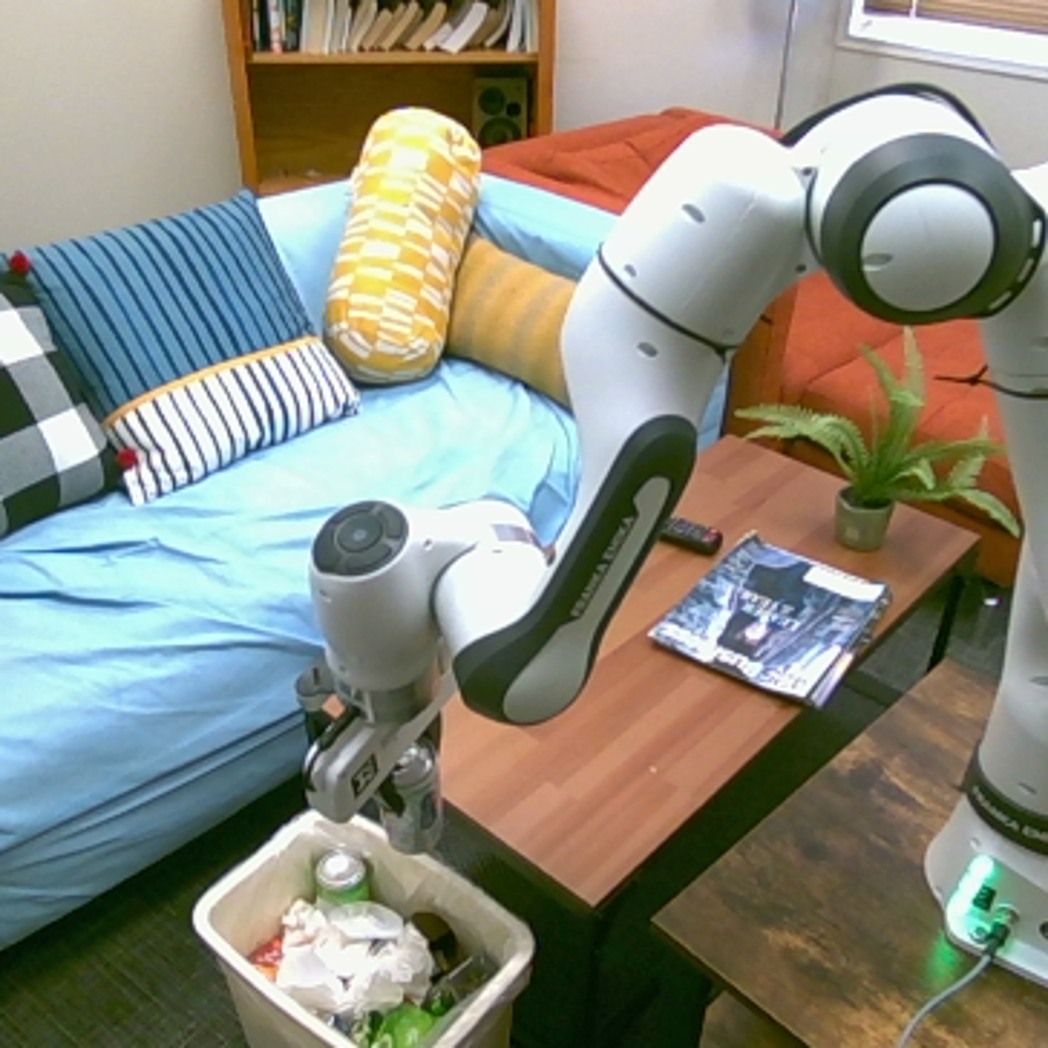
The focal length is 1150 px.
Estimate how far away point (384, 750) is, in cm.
93.7
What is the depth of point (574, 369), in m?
0.757
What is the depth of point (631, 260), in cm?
70.7
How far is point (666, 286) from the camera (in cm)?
69.9
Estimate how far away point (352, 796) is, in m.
0.920
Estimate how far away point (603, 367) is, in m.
0.736
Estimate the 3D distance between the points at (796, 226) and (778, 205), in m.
0.023
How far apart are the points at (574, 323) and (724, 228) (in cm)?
12.1
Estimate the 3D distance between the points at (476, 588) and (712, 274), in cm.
27.4
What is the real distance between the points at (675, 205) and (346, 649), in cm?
38.4
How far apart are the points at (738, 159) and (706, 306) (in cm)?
8.6
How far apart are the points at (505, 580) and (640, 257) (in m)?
0.245
